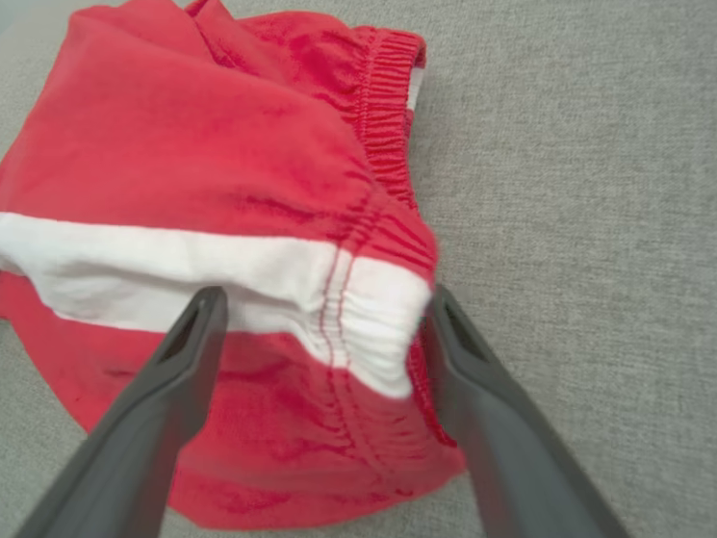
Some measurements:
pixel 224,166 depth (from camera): 11 centimeters
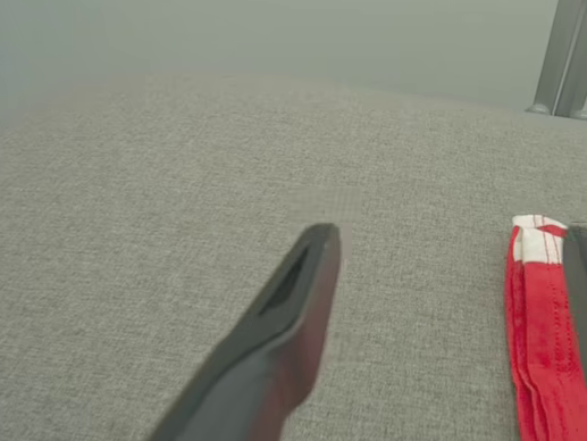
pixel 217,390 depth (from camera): 8 centimeters
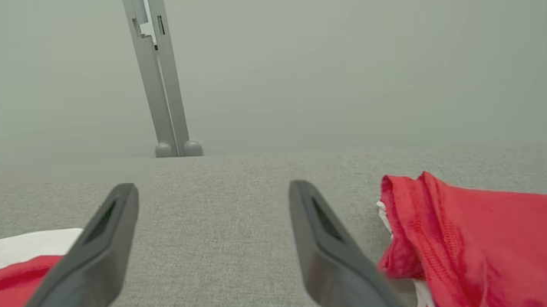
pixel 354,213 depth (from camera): 34 centimeters
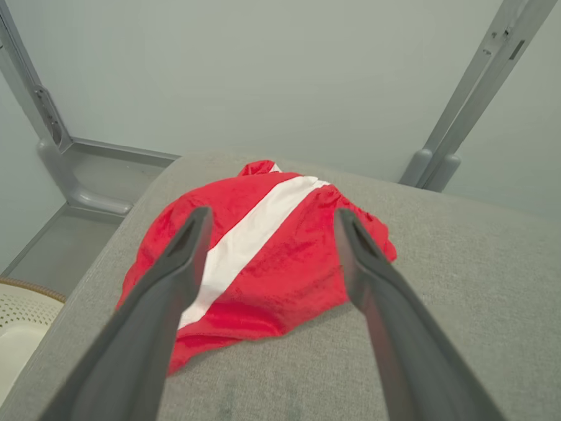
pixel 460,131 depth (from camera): 67 centimeters
